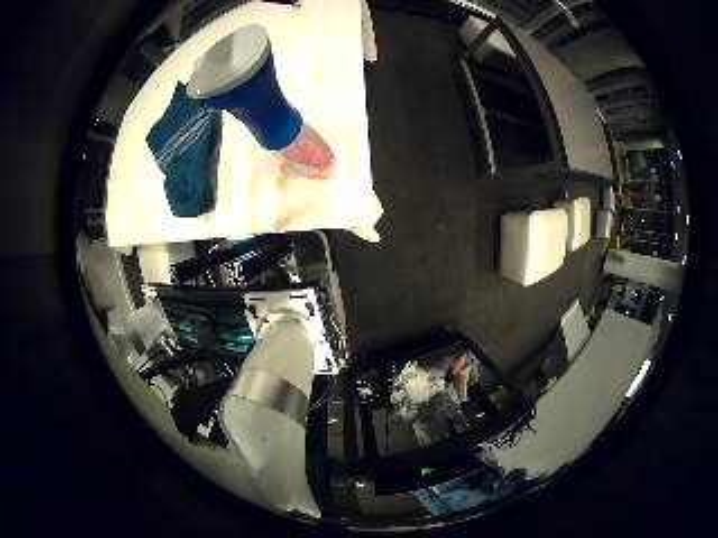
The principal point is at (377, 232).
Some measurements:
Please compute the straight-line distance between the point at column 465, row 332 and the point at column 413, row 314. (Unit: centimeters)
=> 57.2 cm
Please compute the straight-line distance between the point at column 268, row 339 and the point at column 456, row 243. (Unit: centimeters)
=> 112.2 cm
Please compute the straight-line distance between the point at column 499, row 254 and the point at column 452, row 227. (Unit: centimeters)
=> 51.6 cm
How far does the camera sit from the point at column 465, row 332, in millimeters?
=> 1190 mm
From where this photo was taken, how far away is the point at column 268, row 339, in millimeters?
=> 180 mm
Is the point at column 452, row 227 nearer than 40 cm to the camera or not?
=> No
